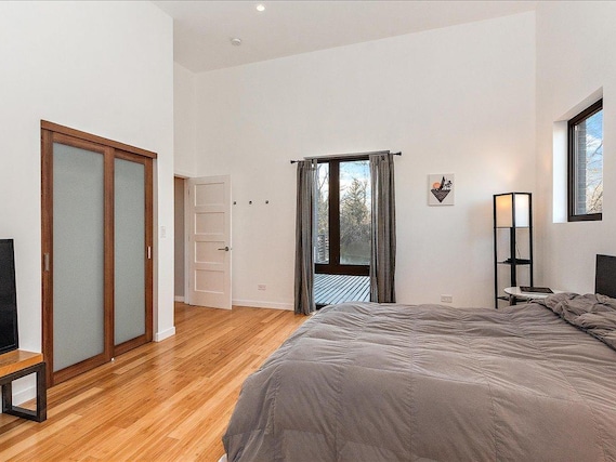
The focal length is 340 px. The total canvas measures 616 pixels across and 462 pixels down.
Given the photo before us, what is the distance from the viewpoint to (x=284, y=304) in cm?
515

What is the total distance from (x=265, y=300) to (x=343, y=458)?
4.03 meters

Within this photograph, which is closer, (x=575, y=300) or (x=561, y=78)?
(x=575, y=300)

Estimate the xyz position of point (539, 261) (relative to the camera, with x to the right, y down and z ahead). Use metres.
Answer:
(2.81, 0.37, 4.10)

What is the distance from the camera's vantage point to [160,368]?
3.00 m

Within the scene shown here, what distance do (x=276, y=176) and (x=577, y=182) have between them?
145 inches

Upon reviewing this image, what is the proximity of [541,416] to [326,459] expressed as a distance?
790 mm

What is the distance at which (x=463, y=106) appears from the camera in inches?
172

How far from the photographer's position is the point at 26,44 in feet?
8.18

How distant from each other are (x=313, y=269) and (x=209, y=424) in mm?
2916

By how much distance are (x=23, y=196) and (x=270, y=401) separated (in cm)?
234

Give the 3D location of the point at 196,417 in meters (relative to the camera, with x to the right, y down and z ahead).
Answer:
(-0.72, 1.21, 2.20)

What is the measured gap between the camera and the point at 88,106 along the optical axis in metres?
2.96

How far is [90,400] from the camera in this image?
2.43 metres

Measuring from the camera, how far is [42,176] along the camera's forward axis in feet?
8.49

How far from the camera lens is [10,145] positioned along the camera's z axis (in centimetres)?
237

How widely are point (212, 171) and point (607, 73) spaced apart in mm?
4852

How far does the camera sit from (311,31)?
445cm

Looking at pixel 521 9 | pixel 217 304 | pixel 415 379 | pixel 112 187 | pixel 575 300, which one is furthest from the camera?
pixel 217 304

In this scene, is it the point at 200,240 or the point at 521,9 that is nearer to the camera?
the point at 521,9

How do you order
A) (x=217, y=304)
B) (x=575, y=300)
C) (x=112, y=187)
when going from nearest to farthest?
1. (x=575, y=300)
2. (x=112, y=187)
3. (x=217, y=304)

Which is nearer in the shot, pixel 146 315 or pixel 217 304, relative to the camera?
pixel 146 315

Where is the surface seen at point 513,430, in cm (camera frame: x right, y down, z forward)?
(69, 67, 113)
